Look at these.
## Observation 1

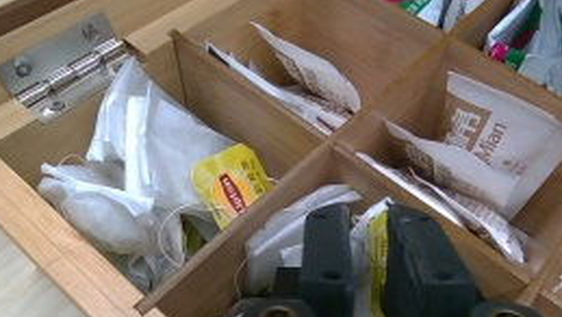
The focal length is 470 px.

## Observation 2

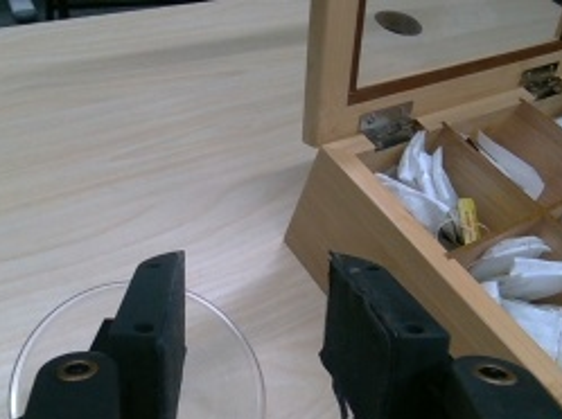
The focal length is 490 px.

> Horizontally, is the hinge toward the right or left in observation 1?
left
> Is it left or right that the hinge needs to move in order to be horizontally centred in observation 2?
left
